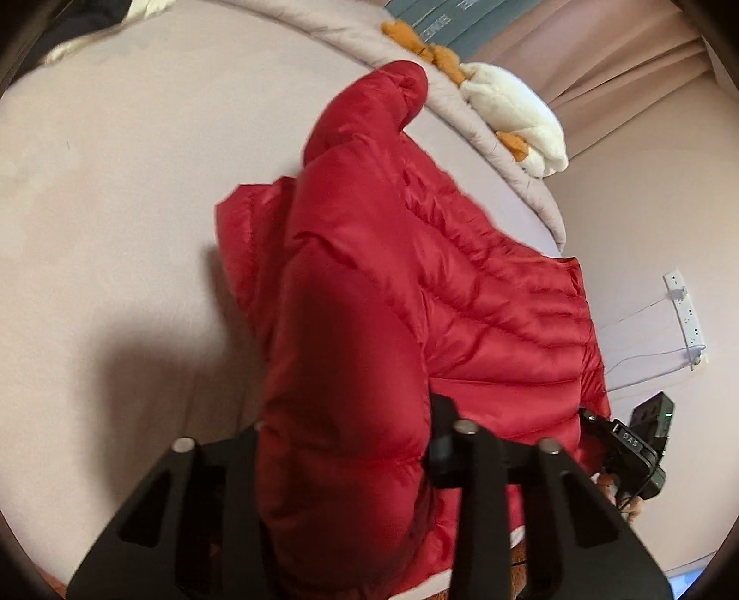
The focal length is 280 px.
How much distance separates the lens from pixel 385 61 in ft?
1.49

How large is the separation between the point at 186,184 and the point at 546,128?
92.9cm

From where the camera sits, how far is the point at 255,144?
207mm

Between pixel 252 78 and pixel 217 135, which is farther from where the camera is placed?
pixel 252 78

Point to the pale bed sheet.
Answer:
(116, 208)

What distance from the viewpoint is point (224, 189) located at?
17.4cm

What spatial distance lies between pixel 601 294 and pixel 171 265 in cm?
138.9

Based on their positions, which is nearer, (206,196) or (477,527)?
(477,527)

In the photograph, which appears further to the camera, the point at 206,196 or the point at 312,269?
the point at 206,196

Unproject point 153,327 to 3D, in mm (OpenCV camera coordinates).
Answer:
(-114, 13, 117)

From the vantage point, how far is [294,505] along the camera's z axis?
51mm

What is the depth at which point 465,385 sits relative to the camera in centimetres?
15.0

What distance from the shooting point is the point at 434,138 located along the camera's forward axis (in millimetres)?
481

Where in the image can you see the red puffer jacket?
(462, 296)

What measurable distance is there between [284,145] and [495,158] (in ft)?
2.15

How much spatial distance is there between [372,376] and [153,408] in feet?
0.39

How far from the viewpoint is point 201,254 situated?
14.9 cm

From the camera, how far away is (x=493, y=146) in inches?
25.07

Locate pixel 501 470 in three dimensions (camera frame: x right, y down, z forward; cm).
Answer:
(3.4, 4.3, 5.8)
